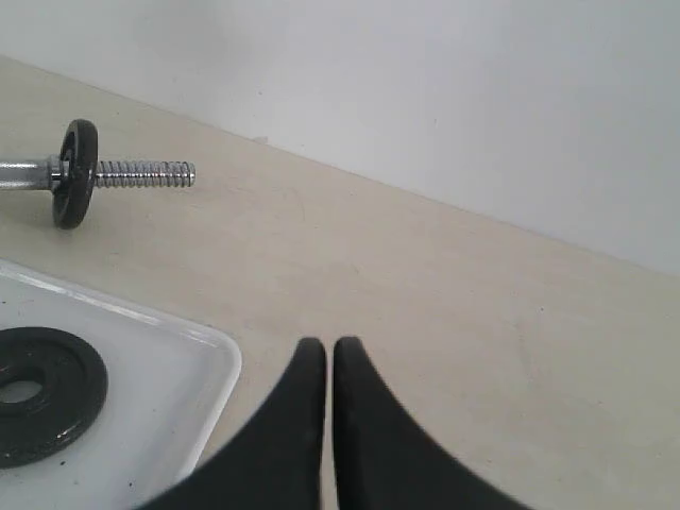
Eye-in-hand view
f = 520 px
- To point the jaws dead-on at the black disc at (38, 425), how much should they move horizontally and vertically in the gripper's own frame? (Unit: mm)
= 157 to the left and 122 down
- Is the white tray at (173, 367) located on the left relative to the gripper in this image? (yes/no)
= yes
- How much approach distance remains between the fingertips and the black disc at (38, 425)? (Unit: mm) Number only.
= 128
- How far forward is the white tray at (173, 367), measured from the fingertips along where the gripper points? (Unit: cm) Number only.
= 19.6
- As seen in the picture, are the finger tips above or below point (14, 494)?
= above
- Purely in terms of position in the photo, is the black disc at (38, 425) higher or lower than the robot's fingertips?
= lower
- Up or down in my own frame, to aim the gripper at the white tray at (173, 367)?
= down
